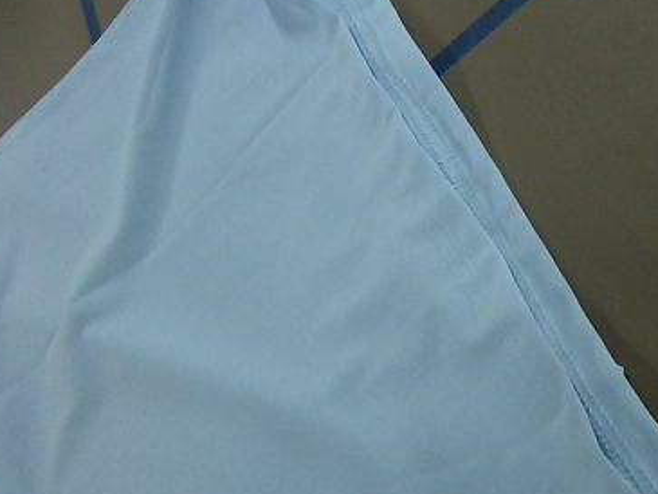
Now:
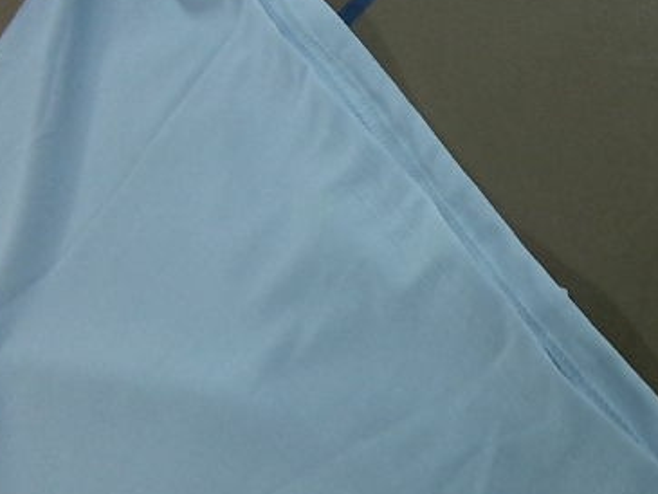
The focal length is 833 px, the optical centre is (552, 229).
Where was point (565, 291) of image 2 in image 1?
[621, 369]
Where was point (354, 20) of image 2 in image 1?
[445, 71]
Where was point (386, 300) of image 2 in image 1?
[453, 347]
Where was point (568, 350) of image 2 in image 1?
[619, 426]
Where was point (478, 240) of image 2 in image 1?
[543, 305]
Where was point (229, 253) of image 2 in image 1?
[309, 275]
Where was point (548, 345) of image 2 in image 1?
[601, 417]
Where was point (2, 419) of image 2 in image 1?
[91, 394]
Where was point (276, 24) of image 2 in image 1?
[368, 60]
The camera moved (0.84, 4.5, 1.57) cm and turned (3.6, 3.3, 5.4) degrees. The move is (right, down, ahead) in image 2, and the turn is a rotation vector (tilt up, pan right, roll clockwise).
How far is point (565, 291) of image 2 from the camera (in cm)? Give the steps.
Match in image 1: (621, 369)
Lens distortion: small
Corrected for the turn = (621, 369) rotated by (-3.6, -3.3, -5.4) degrees = (589, 418)
Parallax in y = 418 - 291 = 127 px
Pixels from centre = 418 - 229 = 189 px
Depth = (focal length * move down - pixels from centre * move ahead) / parallax = (833 * 4.5 - 189 * 1.57) / 127 = (3748.5 - 296.73) / 127 = 3451.77 / 127 = 27.2 cm
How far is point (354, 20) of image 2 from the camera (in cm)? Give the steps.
Match in image 1: (445, 71)
Lens distortion: small
Corrected for the turn = (445, 71) rotated by (-3.6, -3.3, -5.4) degrees = (385, 136)
Parallax in y = 136 - 20 = 116 px
Pixels from centre = 136 - 229 = -93 px
Depth = (focal length * move down - pixels from centre * move ahead) / parallax = (833 * 4.5 - (-93) * 1.57) / 116 = (3748.5 - (-146.01)) / 116 = 3894.51 / 116 = 33.6 cm
